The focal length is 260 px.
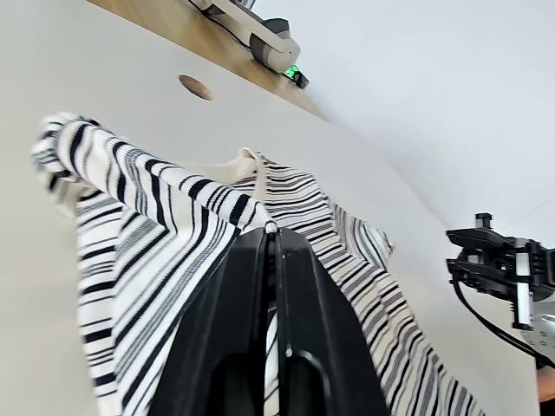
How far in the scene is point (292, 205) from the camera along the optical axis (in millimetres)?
306

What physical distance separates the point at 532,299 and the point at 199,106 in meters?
0.395

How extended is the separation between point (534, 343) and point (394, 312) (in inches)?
6.10

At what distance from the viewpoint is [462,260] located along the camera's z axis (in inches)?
9.89

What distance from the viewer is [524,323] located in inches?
8.67

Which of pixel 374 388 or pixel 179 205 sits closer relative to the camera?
pixel 374 388

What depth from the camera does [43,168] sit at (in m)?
0.152

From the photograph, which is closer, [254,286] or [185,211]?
[254,286]

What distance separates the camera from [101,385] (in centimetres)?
11.8

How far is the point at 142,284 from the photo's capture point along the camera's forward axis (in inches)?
5.64

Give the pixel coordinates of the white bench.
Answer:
[60,69]

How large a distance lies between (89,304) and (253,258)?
0.375ft

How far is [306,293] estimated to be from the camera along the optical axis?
6.1cm

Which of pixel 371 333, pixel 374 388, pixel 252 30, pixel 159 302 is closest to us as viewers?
pixel 374 388

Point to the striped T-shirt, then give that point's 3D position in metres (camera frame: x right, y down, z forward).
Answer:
[165,217], at (-0.068, -0.003, 0.157)

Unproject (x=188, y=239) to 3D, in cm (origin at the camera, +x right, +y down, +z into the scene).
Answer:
(-5.4, 1.0, 15.6)

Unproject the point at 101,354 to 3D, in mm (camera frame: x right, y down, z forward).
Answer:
(-84, 62, 124)

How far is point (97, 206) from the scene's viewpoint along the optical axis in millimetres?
155
